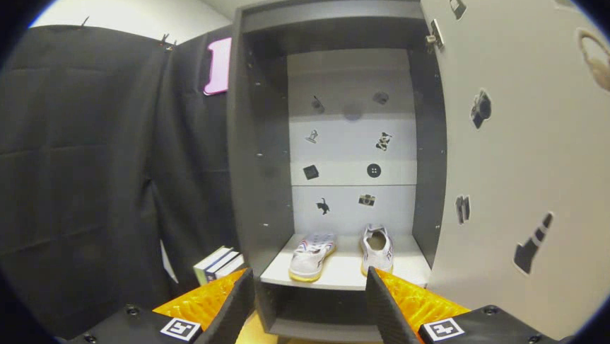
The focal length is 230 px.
(1) Can you measure pixel column 195, row 190 to the shelf near column 345, row 272? In mm, please. Roughly is fine.
Solution: 671 millimeters
(2) depth of pixel column 195, row 190
In mm, please. Roughly is fine.
Solution: 828 millimeters
(3) For this image, determine the depth of pixel column 435, row 86. In mm, please. Roughly is fine.
Solution: 351 millimeters
(4) Would you say pixel column 316, row 164 is behind the shelf near column 345, row 272, depth-wise, from the camera's view?
Solution: yes
(5) Work out how much farther pixel column 326, row 81 lies from the camera than pixel column 408, row 277 does. In mm, please. Roughly is fine.
Solution: 255 millimeters
(6) distance from pixel column 434, row 174 to pixel column 435, row 86? In mm, please. Roughly is fine.
Solution: 198 millimeters
(7) From the camera, how far is pixel column 160, row 116? In mm, please. Roughly is fine.
Solution: 814 millimeters
